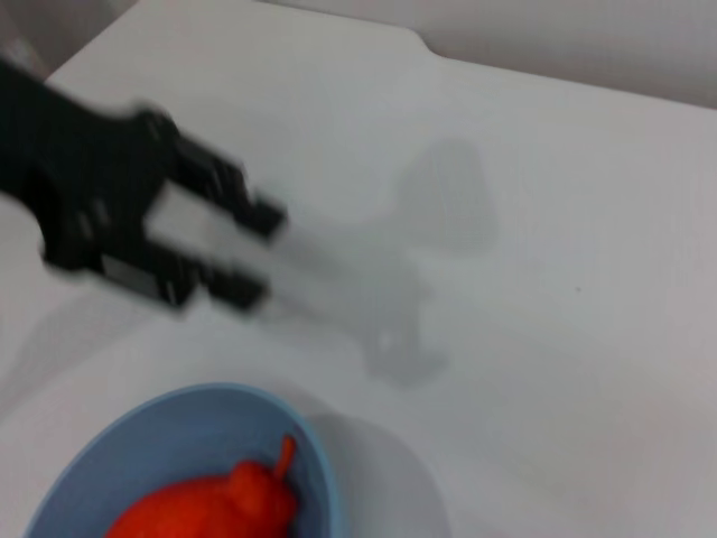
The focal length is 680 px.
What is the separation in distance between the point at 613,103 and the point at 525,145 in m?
0.058

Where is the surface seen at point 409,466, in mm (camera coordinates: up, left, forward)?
(-92, -20, 318)

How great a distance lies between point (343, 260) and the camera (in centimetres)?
41.3

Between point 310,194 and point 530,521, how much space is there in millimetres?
258

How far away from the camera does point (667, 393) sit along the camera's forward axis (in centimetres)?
29.9

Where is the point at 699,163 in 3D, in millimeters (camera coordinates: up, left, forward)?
(58, -180, 369)

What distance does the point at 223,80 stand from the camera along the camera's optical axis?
1.947 ft

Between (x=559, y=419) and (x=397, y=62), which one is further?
(x=397, y=62)

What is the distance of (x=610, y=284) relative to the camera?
34.1cm

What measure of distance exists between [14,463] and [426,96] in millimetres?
356

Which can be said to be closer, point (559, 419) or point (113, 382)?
point (559, 419)

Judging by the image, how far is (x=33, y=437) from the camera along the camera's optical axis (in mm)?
414

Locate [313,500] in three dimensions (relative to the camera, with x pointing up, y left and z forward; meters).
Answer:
(-0.106, 0.024, 0.315)

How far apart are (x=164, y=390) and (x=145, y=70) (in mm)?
377

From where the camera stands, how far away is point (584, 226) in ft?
1.207

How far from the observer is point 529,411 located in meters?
0.315

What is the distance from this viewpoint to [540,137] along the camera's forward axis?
1.384ft

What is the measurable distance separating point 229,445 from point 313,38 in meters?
0.376

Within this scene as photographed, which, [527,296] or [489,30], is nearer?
[527,296]

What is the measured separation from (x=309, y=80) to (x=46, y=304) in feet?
0.858

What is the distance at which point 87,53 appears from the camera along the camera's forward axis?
72.2cm
